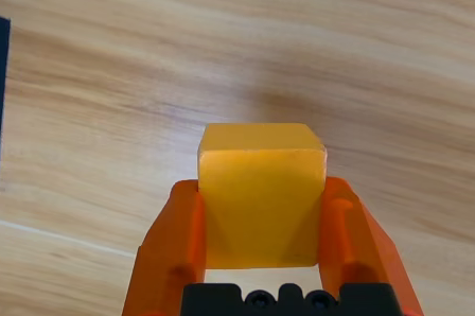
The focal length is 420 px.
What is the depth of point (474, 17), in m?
0.223
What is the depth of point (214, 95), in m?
0.245
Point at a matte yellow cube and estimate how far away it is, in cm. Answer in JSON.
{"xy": [260, 171], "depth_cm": 12.9}
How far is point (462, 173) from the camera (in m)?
0.245
